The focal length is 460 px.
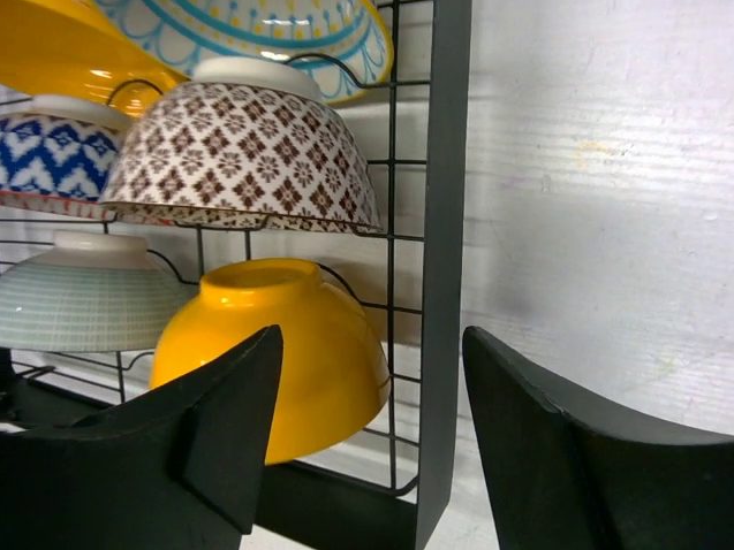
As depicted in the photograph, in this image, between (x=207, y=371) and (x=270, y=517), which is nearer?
(x=207, y=371)

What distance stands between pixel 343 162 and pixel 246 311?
2.67 inches

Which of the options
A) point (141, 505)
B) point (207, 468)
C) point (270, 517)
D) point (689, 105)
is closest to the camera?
point (141, 505)

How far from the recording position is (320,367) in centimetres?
17.5

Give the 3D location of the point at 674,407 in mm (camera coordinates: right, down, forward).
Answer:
(138, 60, 198)

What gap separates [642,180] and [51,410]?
415mm

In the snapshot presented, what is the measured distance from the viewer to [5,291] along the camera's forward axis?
0.235 m

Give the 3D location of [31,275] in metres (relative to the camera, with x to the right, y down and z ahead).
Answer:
(-0.175, 0.000, 0.237)

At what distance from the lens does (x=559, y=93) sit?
0.201 metres

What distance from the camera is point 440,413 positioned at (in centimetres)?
20.0

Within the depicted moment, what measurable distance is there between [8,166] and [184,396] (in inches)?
7.16

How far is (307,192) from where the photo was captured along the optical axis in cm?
15.4

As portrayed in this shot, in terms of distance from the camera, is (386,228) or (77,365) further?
(77,365)

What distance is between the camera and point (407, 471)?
262mm

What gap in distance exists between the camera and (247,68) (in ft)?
0.557

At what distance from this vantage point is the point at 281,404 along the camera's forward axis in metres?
0.167

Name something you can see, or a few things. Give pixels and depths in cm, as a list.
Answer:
- yellow bowl [297, 333]: 17.5 cm

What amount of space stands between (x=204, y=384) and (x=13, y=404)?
1.175ft
